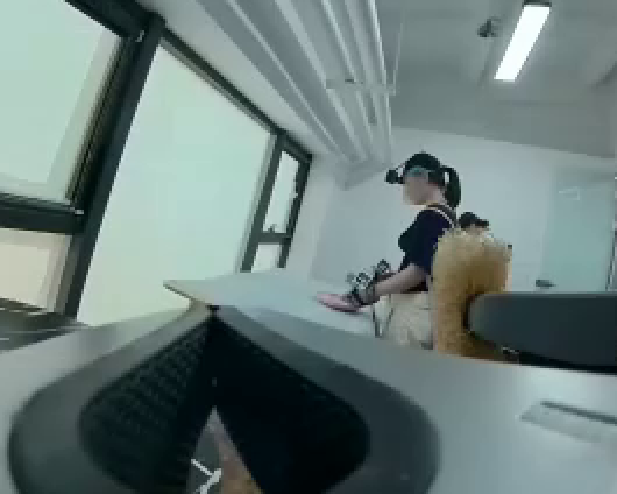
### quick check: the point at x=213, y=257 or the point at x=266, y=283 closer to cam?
The point at x=266, y=283.

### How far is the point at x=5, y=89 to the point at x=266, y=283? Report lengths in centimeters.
158 cm.

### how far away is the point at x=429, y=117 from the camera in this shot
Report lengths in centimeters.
445 cm.

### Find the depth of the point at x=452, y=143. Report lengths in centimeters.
439 cm.

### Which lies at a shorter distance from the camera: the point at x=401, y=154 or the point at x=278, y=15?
The point at x=278, y=15.

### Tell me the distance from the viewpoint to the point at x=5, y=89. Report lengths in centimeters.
75 cm.

